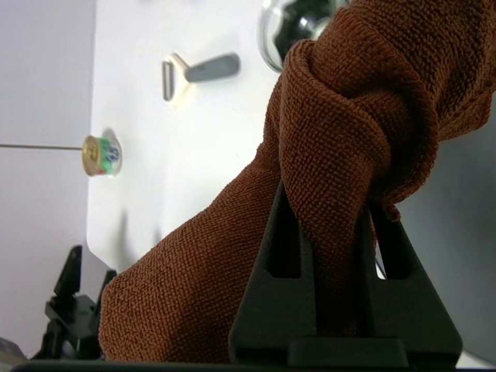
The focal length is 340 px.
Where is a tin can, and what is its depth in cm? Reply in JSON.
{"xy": [102, 150], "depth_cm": 62.3}
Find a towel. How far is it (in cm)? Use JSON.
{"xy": [384, 89], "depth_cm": 10.0}
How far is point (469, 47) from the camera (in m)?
0.102
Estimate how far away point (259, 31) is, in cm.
37.7
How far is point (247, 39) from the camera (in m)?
0.390
